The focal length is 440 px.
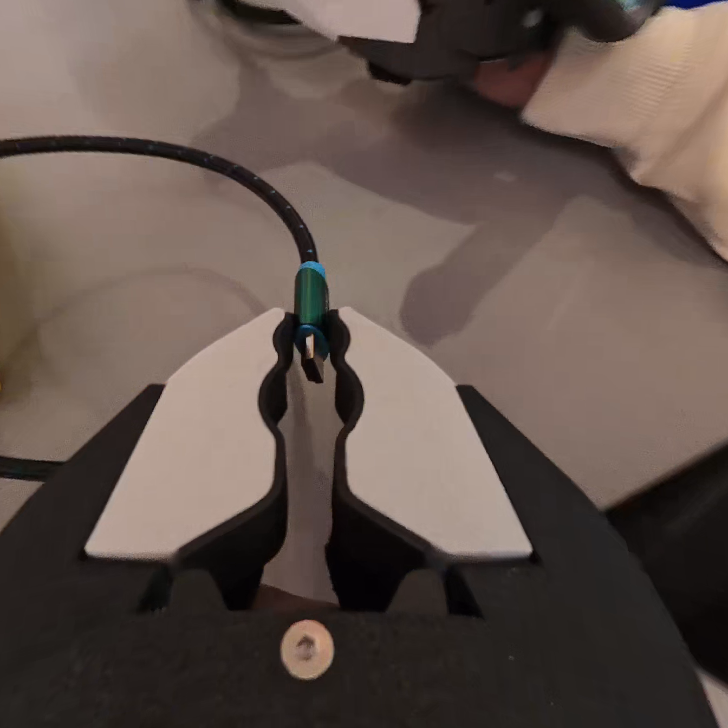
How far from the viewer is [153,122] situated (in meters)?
0.27

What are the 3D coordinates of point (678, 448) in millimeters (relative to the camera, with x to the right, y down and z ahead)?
(152, 40, 238)

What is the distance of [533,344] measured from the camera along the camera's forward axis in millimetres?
249

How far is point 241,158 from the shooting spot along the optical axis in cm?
26.9

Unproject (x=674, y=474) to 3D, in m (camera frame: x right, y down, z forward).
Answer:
(0.148, 0.052, 0.236)

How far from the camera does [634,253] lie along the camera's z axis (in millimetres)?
272

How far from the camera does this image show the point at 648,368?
250 millimetres

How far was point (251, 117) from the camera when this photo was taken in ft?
0.92

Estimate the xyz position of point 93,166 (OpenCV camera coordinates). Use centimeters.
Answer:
(-17.7, -12.9, 25.8)

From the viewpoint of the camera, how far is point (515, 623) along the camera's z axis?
59mm

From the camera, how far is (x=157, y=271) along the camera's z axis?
0.789 feet

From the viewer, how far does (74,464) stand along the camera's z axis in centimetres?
7.1
